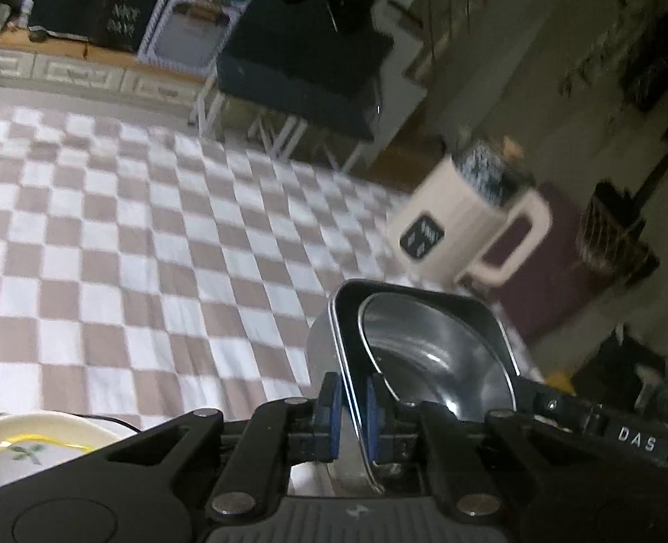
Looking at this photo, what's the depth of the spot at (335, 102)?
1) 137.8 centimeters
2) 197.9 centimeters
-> 2) 197.9 centimeters
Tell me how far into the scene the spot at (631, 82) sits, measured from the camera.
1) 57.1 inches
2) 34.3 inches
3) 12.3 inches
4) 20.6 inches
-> 1) 57.1 inches
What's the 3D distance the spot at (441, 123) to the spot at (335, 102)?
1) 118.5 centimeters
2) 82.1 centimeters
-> 1) 118.5 centimeters
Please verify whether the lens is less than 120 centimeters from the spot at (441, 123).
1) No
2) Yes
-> 1) No
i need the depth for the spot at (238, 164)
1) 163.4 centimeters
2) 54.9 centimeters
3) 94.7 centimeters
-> 2) 54.9 centimeters
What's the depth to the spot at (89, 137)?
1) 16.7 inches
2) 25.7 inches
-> 1) 16.7 inches
